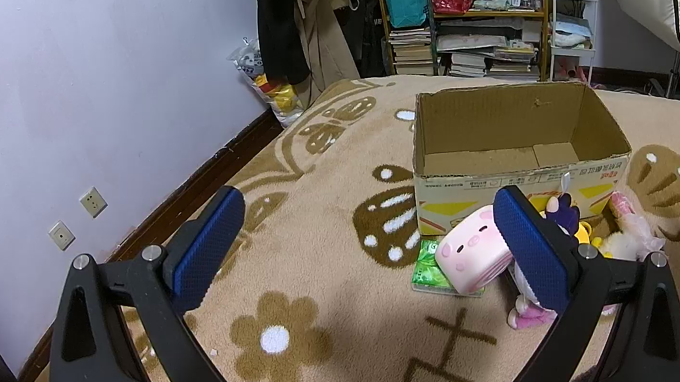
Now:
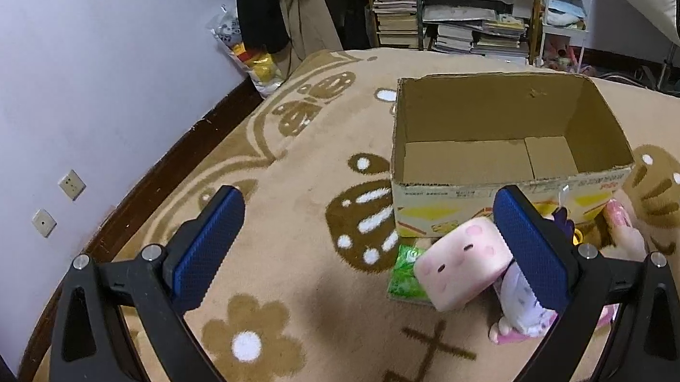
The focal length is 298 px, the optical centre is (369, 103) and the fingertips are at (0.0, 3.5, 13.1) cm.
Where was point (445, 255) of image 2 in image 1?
[462, 237]
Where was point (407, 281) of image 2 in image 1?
[429, 270]
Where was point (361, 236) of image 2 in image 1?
[385, 235]
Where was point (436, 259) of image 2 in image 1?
[454, 241]
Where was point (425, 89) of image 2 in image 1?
[440, 103]
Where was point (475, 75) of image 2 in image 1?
[484, 88]
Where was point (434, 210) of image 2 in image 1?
[452, 205]
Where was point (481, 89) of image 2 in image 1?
[490, 101]
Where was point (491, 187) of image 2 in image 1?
[500, 176]
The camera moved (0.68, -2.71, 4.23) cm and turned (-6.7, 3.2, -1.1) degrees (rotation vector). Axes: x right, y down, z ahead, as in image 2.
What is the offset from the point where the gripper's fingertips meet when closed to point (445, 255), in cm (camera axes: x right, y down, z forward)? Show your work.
Match in image 1: (462, 237)
Lens distortion: large, but it mostly cancels out here
Without the rotation = (462, 237) rotated by (6.7, -3.2, 1.1) degrees = (438, 197)
Shift in y = 197 - 255 = -58 px
Pixels from centre = 197 - 103 = 94 px
Depth = (focal length * move down - pixels from centre * move ahead) / shift = (298 * (-2.71) - 94 * 4.23) / (-58) = (-807.58 - 397.62) / (-58) = -1205.2 / (-58) = 20.8 cm
Right of the camera: about 6.0 cm
Down from the camera: about 12.0 cm
From the fingertips = (right, down, depth) - fingertips = (6.0, 12.0, 20.8) - (0.0, 3.5, 13.1) = (6.0, 8.5, 7.7) cm
Between the fingers? no
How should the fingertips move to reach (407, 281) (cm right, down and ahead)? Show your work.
Match in image 1: (429, 270)
Lens distortion: large, but it mostly cancels out here
Without the rotation = (429, 270) rotated by (6.7, -3.2, 1.1) degrees = (406, 226)
Shift in y = 226 - 281 = -55 px
Pixels from centre = 226 - 103 = 123 px
Depth = (focal length * move down - pixels from centre * move ahead) / shift = (298 * (-2.71) - 123 * 4.23) / (-55) = (-807.58 - 520.29) / (-55) = -1327.87 / (-55) = 24.1 cm
Right of the camera: about 3.6 cm
Down from the camera: about 16.7 cm
From the fingertips = (right, down, depth) - fingertips = (3.6, 16.7, 24.1) - (0.0, 3.5, 13.1) = (3.6, 13.2, 11.0) cm
Between the fingers? no
